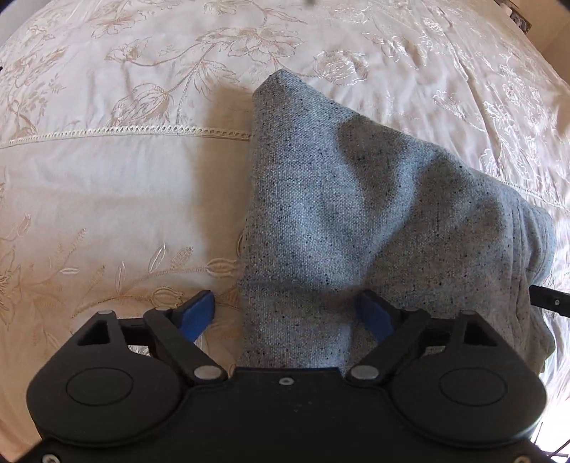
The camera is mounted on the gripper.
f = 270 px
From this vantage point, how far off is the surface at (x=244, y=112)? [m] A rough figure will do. 0.17 meters
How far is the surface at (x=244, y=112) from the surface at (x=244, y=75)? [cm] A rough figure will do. 4 centimeters
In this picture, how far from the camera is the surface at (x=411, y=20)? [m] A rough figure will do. 0.28 meters
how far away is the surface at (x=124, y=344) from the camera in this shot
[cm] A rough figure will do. 6 centimeters
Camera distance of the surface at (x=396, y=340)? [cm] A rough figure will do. 7 centimeters
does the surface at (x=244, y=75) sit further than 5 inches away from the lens Yes
